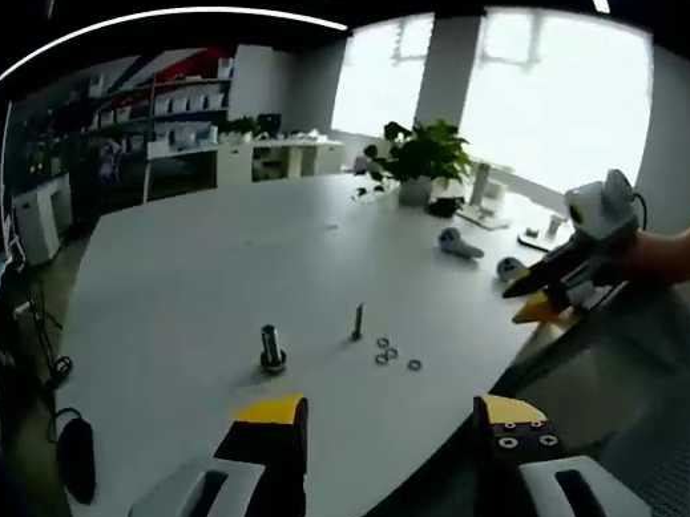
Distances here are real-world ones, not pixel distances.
For the log: distance between the spot at (214, 75) and the spot at (289, 378)? Tell me briefly. Close to 5.63 m.
How far does the spot at (214, 75) lie from the point of view of this shot? Answer in a sentence. I'd say 3.98 m.
The spot at (484, 204) further away than the spot at (476, 121)? True or false? false
If you stretched a string from the spot at (265, 266) straight to the spot at (476, 121), how long would it be? Tell me briefly. About 2.68 m.
Please determine how far apart the spot at (341, 56) and the spot at (185, 133) are. Answer in a sentence. It's about 2.93 m.
Of the two, the spot at (289, 378) and the spot at (265, 266), which is closest to the camera? Tell me briefly. The spot at (289, 378), it seems.
Quick one: depth of the spot at (185, 133)? Tell me briefly. Roughly 4.08 m.
depth of the spot at (341, 56)
Answer in a sentence. The depth is 3.69 m.
